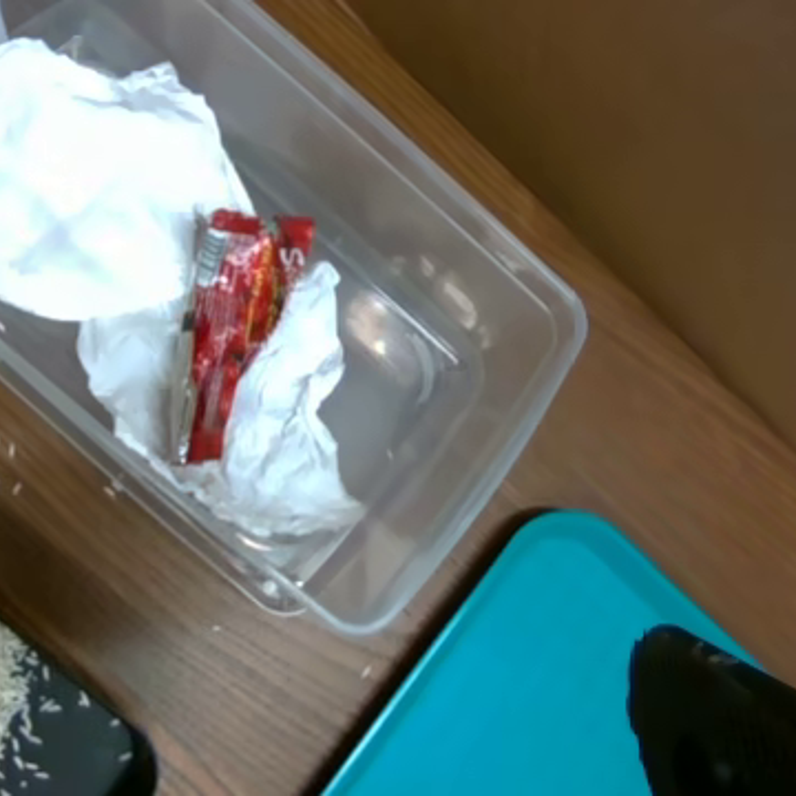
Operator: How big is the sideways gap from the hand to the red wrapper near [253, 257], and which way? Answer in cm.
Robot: 2.0 centimeters to the left
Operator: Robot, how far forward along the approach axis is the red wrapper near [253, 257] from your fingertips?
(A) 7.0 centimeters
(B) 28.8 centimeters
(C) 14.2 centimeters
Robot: (B) 28.8 centimeters
